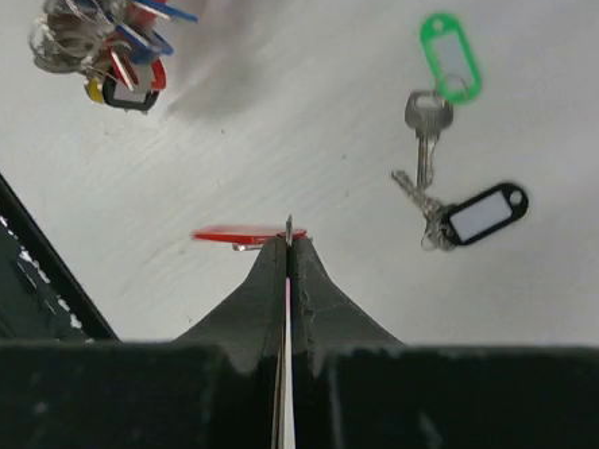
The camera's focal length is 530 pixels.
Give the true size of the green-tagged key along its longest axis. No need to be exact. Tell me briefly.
It comes to about 5 centimeters.
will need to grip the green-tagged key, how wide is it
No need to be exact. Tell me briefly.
That'd be about 2 centimeters.
